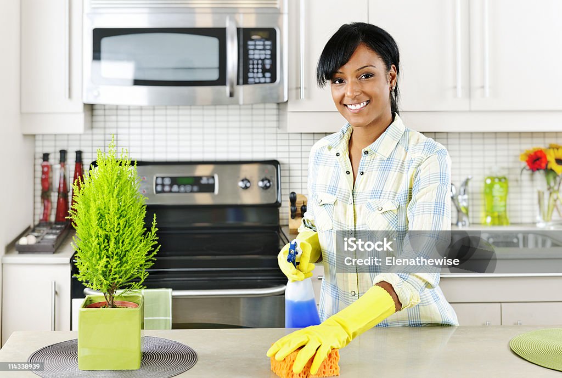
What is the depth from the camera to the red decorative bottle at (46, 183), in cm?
270.9
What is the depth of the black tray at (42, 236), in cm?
234.4
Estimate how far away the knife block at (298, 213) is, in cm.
265.6
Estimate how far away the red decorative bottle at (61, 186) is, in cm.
269.1
